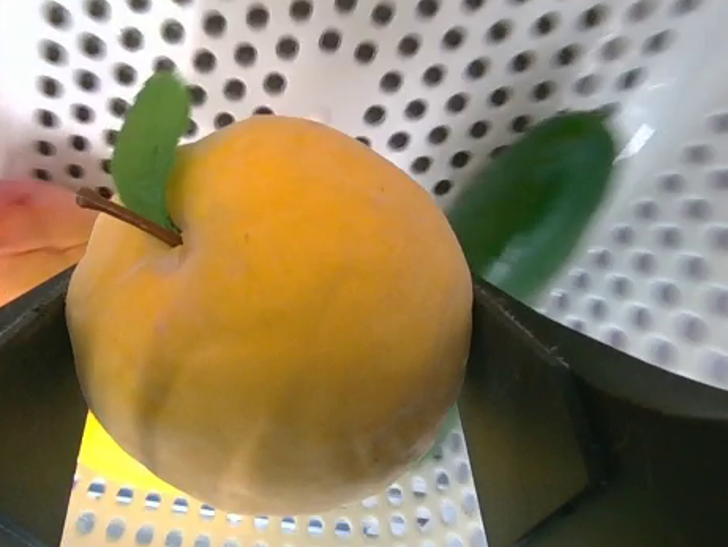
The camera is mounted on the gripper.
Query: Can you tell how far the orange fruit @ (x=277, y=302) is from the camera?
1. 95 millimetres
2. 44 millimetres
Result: 1
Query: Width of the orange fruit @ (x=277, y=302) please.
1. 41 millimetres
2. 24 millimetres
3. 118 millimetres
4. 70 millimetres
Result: 4
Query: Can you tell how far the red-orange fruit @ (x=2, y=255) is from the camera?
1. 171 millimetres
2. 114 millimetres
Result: 1
